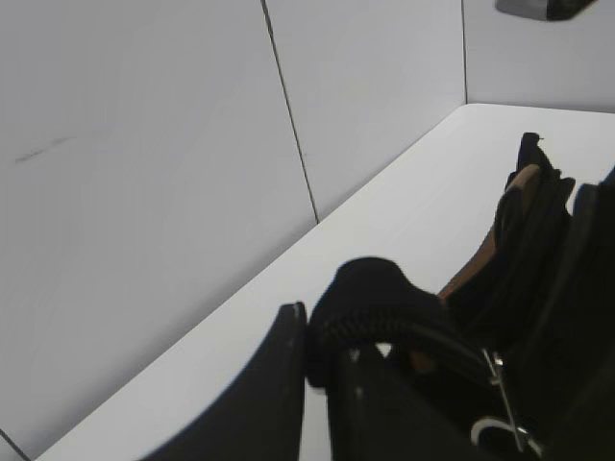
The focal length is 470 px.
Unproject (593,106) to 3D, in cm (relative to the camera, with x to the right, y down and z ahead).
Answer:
(41.1, -15.6, 68.6)

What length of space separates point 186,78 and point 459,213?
1.097 feet

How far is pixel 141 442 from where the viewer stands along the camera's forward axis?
0.386 meters

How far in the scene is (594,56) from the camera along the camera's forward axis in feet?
2.145

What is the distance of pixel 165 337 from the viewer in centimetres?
49.6

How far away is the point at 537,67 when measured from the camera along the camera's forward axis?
28.03 inches

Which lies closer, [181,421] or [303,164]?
[181,421]

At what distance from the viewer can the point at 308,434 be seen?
338 mm

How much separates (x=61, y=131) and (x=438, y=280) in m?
0.362

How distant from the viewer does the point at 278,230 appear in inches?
22.99

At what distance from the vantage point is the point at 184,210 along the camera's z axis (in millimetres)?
486

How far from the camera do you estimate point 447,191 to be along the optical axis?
599 mm

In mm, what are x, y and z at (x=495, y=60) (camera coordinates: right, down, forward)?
(296, -243, 752)

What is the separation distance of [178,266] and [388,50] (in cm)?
41.1

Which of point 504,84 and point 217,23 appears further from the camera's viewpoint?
point 504,84

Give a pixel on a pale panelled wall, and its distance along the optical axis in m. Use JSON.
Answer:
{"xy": [145, 144], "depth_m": 0.441}

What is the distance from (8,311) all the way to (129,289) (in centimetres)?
10.1
